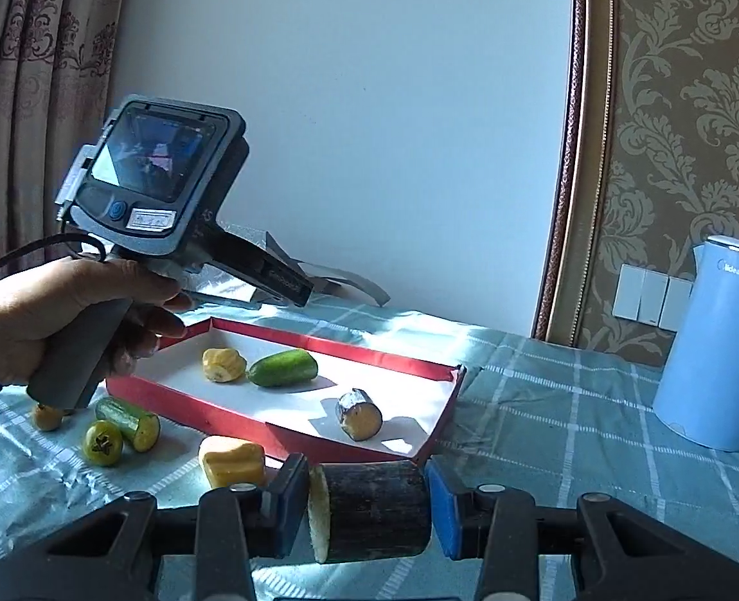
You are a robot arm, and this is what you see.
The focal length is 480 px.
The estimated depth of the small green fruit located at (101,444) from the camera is 30.2 cm.
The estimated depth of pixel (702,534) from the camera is 28.2 cm.
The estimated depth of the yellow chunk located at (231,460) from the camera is 31.5 cm.
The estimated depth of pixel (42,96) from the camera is 92.4 cm.
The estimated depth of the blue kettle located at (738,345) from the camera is 40.7 cm.
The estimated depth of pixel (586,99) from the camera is 68.6 cm.
